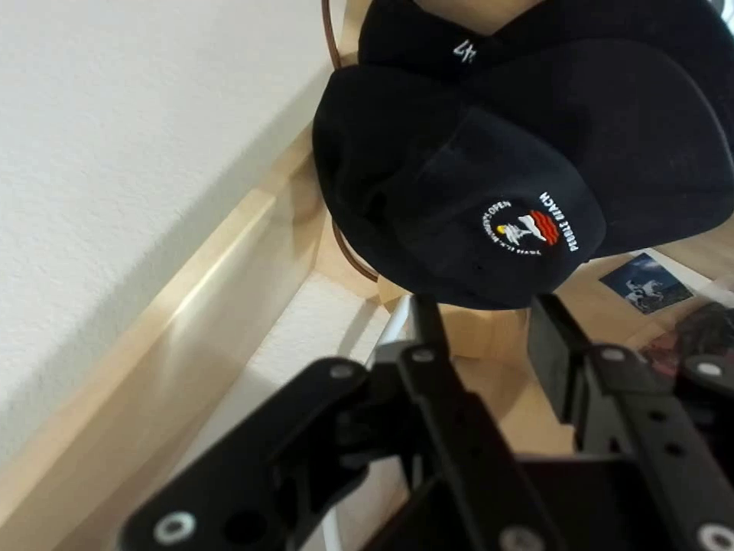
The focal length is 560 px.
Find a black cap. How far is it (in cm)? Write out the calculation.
Location: (475, 205)
Edges: (325, 199), (728, 154)
Size in the image = √((728 − 325)² + (199 − 154)²) = 406 px
Physical size ≈ 24.5 cm
Depth = focal length × physical size ÷ size in the image = 560 × 24.5 ÷ 406 = 33.8 cm
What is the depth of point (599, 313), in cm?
47.3
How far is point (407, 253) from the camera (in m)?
0.387
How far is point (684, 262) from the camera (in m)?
0.408
